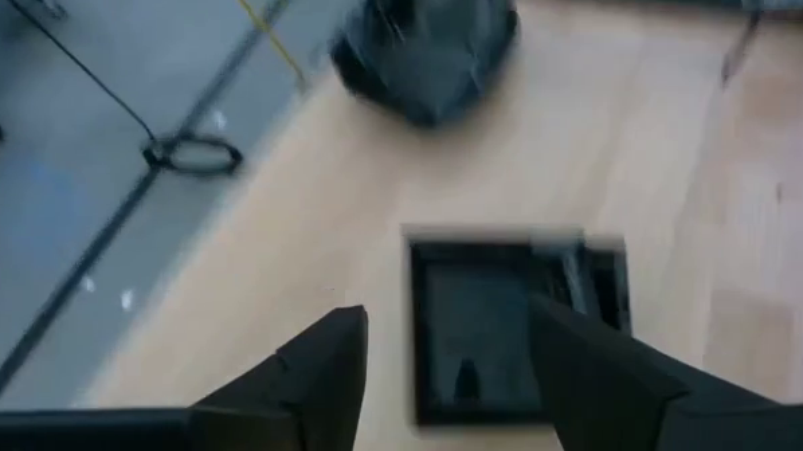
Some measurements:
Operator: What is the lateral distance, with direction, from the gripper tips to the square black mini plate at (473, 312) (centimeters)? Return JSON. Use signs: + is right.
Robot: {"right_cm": 1.4}
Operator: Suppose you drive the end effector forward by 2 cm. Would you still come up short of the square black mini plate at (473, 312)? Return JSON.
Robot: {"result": true}
